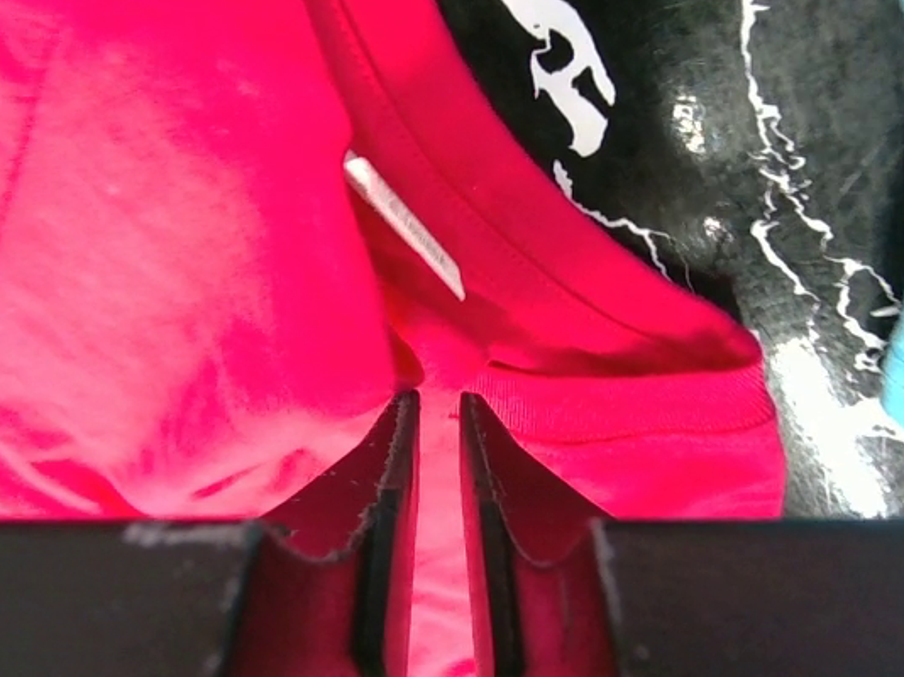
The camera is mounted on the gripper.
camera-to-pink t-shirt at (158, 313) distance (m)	0.169
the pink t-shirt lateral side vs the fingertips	left
